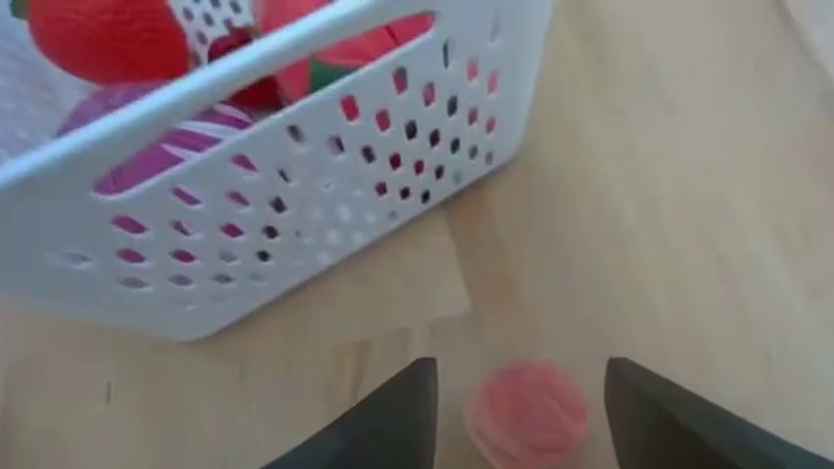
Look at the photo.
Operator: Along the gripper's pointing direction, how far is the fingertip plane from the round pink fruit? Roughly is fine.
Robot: 0.02 m
